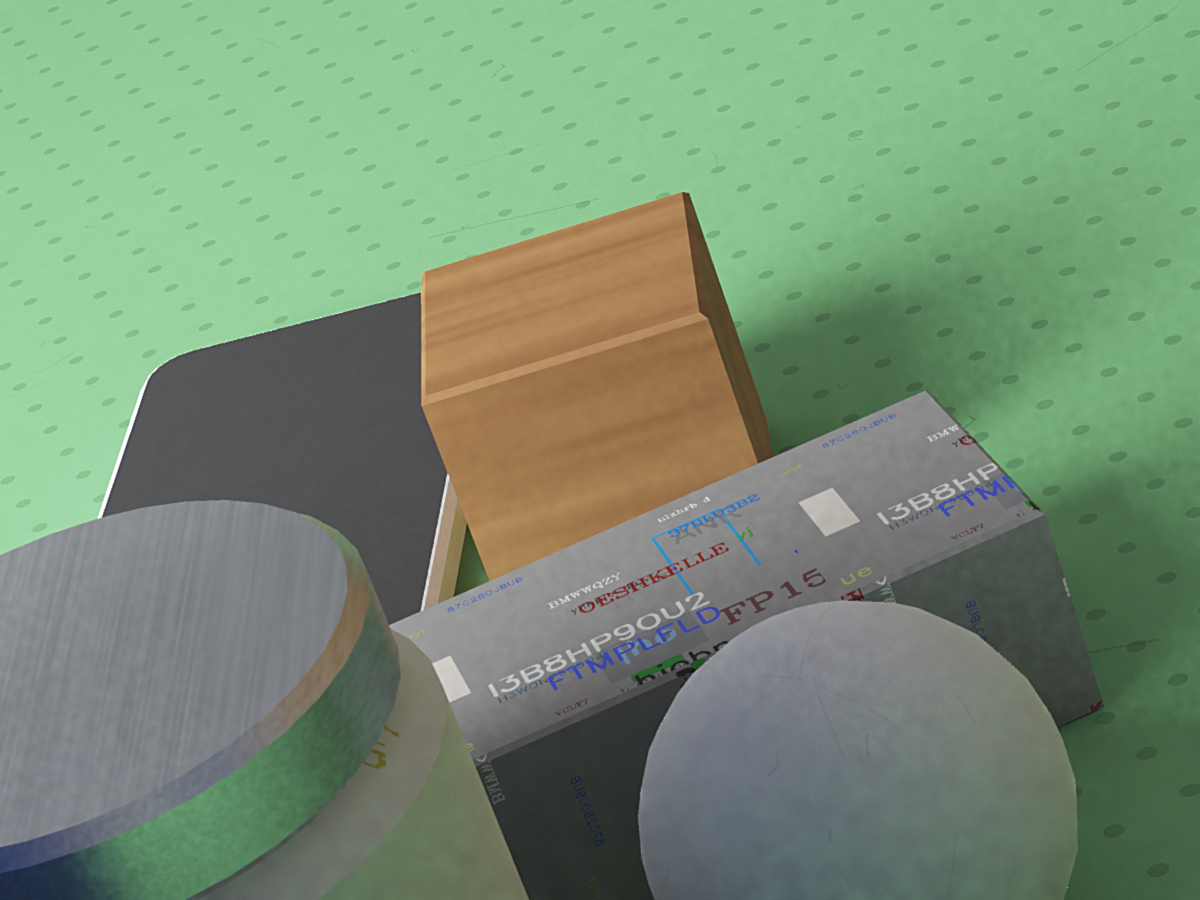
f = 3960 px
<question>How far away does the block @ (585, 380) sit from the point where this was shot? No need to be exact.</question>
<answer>About 61 cm.</answer>
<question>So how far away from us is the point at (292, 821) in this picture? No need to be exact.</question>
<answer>44 cm or so.</answer>
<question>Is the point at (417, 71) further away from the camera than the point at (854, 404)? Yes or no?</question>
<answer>Yes</answer>
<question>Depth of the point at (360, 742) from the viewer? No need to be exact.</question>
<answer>It's 45 cm away.</answer>
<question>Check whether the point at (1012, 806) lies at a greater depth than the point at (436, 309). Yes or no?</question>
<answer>No</answer>
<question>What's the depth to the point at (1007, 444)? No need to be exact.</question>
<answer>About 64 cm from the camera.</answer>
